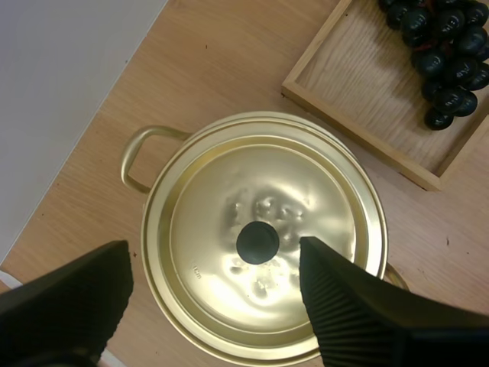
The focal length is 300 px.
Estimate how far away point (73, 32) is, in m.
0.303
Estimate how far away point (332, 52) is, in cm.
26.7
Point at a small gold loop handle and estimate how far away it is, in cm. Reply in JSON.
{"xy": [136, 141], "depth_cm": 20.0}
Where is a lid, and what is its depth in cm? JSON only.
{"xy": [270, 171], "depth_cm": 20.9}
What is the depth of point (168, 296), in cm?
21.4
